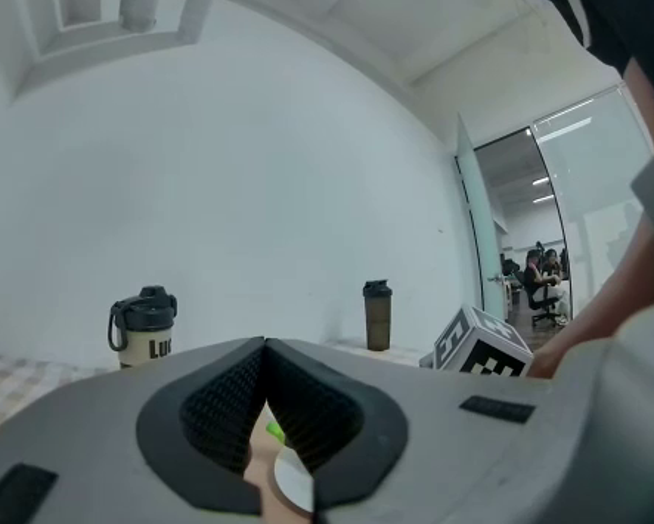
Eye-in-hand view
### From where this photo was taken, how far away is point (465, 182)?
2.318 m

### From where this photo was taken, how far away is point (408, 120)?
1.663 m

### From where this photo was taken, how far away is point (368, 102)?
1.254 m

### From where this photo was taken, how far away is point (219, 297)?
0.564 m

### From where this photo was taken, how far away is point (126, 50)?
0.334 m

### From where this photo was taken, how far away is point (183, 50)?
0.477 m

